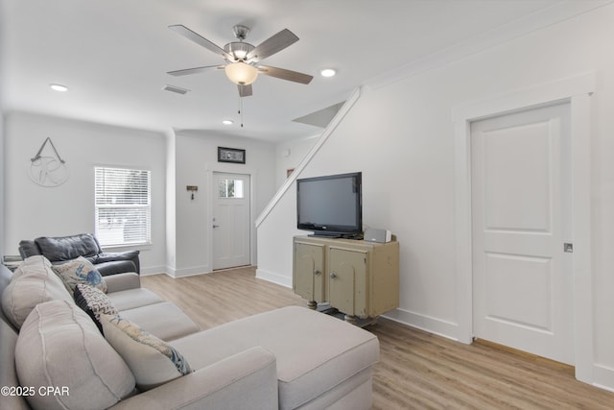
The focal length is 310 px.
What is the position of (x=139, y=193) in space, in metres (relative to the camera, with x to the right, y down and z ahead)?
(-3.03, -0.21, 5.56)

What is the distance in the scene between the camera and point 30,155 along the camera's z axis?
14.8 ft

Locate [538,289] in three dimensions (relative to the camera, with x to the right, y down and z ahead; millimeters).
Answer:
(1780, 649, 2363)

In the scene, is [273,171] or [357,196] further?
[273,171]

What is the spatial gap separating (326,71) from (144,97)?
2346 mm

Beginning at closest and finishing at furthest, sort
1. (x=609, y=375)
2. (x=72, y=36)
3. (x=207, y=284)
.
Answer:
(x=609, y=375) < (x=72, y=36) < (x=207, y=284)

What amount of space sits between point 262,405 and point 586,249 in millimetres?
2285

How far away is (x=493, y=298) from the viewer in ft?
8.53

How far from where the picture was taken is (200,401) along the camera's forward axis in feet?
3.35

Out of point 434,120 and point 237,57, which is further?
point 434,120

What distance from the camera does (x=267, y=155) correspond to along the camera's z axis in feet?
21.5

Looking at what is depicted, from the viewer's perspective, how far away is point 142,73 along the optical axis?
3.16 meters

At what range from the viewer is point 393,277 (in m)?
3.01

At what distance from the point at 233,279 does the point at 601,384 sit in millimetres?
4393

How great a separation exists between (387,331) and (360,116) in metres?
2.32

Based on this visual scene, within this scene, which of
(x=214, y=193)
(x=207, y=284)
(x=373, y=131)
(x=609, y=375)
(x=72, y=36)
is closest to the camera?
(x=609, y=375)

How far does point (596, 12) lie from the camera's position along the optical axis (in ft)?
6.76

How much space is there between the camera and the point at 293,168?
6285 millimetres

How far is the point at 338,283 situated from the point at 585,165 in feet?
6.97

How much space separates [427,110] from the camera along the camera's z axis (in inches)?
116

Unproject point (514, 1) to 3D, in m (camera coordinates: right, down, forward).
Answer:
(1.43, -1.40, 2.11)

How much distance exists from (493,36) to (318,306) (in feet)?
10.2
